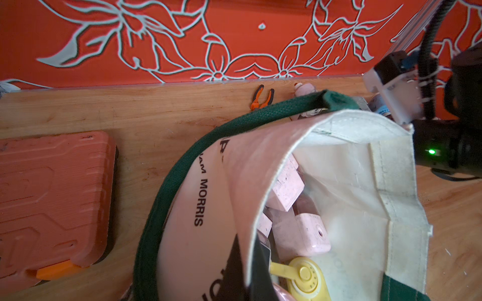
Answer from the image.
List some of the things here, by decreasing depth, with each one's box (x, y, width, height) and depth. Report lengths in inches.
1. orange handled pliers: [251, 85, 23, 26]; 17.5 in
2. pink plastic block: [272, 213, 59, 49]; 8.6 in

